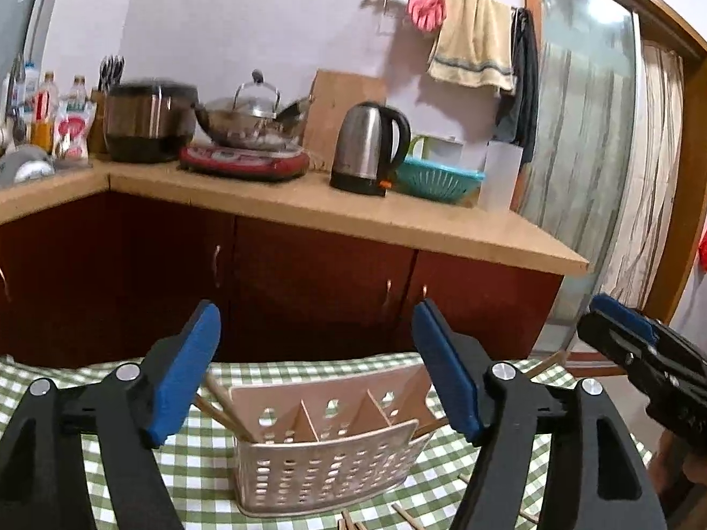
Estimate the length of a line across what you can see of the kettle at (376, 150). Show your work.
Actual size ≈ 17.4 cm
Opposite edges: (337, 140), (404, 158)
Size in the image = sqrt((404 - 337)^2 + (158 - 140)^2) = 69 px
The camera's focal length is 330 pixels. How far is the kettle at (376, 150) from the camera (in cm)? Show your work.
Distance = focal length * actual size / size in the image = 330 * 17.4 / 69 = 83.2 cm
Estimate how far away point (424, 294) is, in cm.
63.2
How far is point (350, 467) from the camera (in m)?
0.212
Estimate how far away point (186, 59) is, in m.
1.143
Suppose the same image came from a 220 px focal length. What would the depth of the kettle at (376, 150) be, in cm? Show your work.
Distance = focal length * actual size / size in the image = 220 * 17.4 / 69 = 55.5 cm
